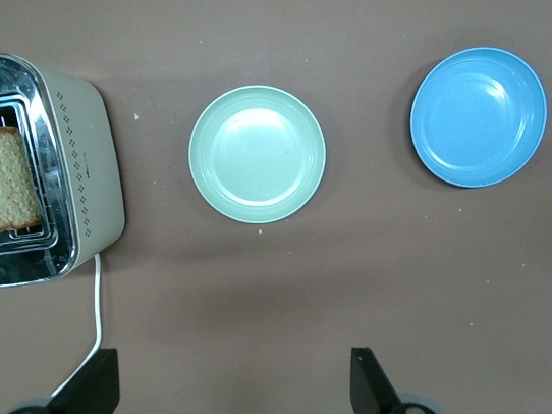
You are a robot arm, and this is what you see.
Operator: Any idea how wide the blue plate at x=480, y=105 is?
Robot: 19.8 cm.
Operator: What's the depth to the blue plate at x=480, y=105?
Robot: 57.7 cm.
